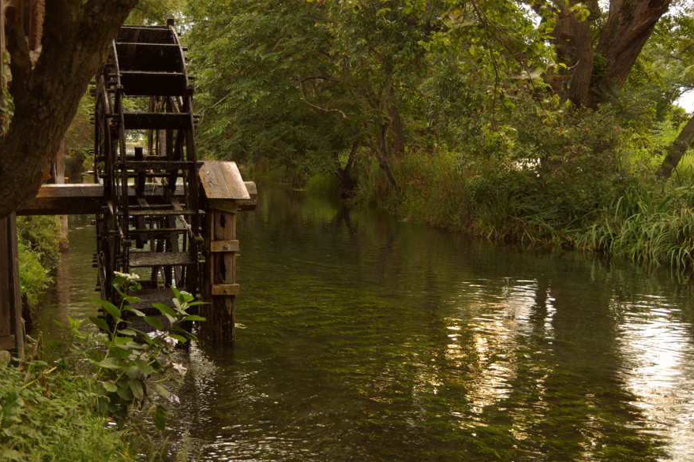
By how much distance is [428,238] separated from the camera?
20.6m

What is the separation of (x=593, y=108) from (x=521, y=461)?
1624cm

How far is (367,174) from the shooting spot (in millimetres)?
30853

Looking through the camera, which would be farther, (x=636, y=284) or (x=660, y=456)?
(x=636, y=284)

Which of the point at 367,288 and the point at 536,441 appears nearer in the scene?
the point at 536,441

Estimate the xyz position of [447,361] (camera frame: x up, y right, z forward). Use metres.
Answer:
(-1.39, 1.07, 8.95)

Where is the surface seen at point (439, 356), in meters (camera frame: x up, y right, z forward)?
(-1.38, 1.01, 9.16)

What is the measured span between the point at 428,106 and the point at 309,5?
19.0 ft

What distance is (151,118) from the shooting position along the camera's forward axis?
9.45 m

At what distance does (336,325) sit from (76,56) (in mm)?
6940

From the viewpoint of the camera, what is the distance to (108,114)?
9.12m

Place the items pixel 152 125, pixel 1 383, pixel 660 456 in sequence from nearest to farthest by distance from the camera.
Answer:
pixel 1 383 → pixel 660 456 → pixel 152 125

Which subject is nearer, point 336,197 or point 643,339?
point 643,339

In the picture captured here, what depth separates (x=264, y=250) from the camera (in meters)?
18.1

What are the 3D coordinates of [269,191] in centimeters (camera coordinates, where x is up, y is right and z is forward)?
(182, -362, 3930)

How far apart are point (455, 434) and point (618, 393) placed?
6.83 feet

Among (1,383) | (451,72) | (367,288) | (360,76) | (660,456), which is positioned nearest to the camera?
(1,383)

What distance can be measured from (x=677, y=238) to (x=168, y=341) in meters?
13.6

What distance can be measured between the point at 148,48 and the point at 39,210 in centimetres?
240

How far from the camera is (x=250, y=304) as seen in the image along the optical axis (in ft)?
39.2

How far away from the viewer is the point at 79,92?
13.6ft

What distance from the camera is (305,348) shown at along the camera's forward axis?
30.8 ft

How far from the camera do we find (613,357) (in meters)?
9.25
